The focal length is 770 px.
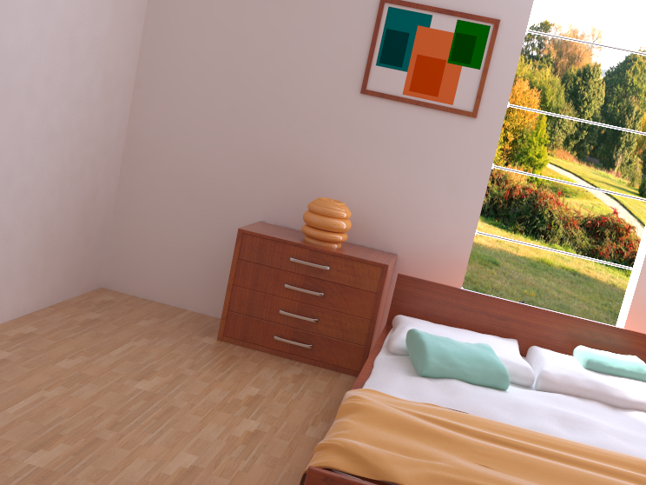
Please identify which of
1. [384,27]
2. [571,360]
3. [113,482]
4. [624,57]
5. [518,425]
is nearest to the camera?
[113,482]

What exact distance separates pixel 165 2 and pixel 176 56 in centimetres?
30

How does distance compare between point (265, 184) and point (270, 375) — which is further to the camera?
point (265, 184)

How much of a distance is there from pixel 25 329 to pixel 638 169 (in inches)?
181

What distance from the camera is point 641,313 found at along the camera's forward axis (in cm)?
409

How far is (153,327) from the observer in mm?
4135

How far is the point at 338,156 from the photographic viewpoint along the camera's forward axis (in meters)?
4.31

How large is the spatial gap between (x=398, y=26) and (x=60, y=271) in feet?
7.33

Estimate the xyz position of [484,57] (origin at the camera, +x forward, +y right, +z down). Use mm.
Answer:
(4093, 853, -975)

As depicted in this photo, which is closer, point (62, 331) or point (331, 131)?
point (62, 331)

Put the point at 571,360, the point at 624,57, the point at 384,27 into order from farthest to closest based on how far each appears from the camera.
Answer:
the point at 624,57 > the point at 384,27 > the point at 571,360

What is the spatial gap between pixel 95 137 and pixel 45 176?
1.57 ft

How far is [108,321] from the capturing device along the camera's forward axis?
4.08 meters

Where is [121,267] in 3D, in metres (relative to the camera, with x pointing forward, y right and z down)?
(4.65, -1.20, 0.15)

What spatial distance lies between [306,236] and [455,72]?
1.18 metres

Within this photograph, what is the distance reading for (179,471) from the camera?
8.63 ft

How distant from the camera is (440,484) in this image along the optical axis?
7.25 ft

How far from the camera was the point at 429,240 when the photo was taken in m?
4.26

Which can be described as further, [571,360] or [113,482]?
[571,360]

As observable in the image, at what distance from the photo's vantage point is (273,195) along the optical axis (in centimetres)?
441

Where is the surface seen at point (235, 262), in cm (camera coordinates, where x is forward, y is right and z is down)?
(407, -46, 11)

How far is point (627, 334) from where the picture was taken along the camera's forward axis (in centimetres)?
387

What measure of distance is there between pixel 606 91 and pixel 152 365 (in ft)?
13.8
